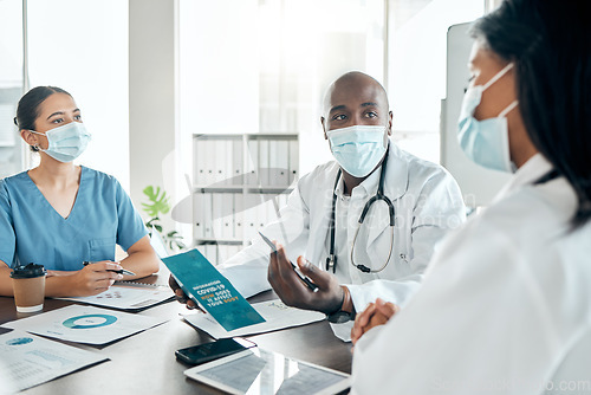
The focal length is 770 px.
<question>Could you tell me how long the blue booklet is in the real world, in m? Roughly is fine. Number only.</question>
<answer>0.2</answer>
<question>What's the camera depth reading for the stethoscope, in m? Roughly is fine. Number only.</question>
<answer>1.8</answer>
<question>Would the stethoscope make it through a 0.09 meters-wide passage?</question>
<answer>Nope.</answer>
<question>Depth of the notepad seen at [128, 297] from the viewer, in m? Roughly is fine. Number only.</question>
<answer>1.6</answer>
